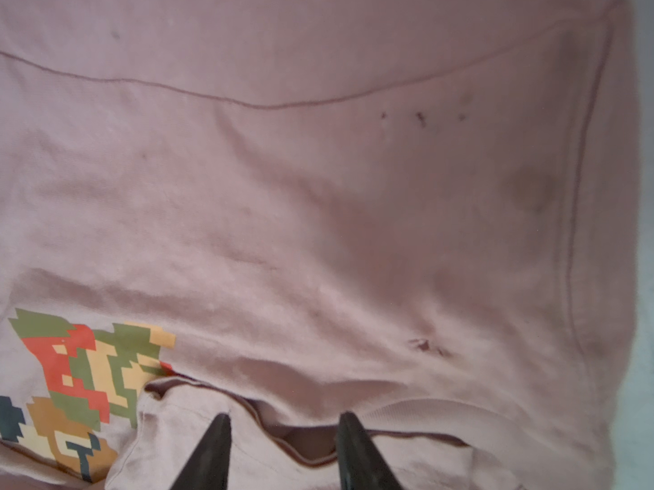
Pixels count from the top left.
Does the extended centerline of the gripper come within 36 millimetres of the dusty-pink garment at (276, 200)? Answer yes or no. Answer: No
